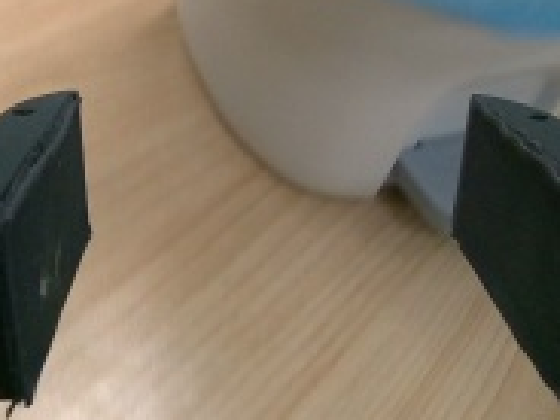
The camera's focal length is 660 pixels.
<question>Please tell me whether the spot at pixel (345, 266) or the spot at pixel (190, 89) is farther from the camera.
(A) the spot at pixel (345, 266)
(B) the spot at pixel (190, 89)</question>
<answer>(B) the spot at pixel (190, 89)</answer>
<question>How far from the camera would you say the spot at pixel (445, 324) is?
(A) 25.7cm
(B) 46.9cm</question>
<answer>(A) 25.7cm</answer>
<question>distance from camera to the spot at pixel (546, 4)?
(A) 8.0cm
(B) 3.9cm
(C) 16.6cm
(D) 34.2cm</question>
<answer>(C) 16.6cm</answer>
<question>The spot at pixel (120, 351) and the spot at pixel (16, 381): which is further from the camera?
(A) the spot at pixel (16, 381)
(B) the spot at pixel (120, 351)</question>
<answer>(B) the spot at pixel (120, 351)</answer>
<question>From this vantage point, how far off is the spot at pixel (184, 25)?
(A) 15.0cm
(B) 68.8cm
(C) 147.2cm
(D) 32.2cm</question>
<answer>(D) 32.2cm</answer>
